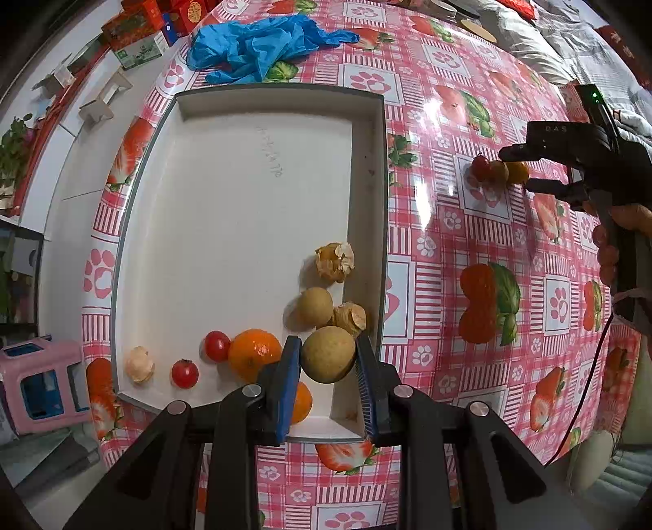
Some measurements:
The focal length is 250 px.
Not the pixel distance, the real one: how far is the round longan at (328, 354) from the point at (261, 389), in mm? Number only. 36
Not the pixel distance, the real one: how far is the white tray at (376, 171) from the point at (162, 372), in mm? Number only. 255
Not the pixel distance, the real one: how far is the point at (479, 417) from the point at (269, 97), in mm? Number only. 274
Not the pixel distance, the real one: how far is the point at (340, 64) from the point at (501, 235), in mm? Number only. 273
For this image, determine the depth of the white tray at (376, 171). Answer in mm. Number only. 197
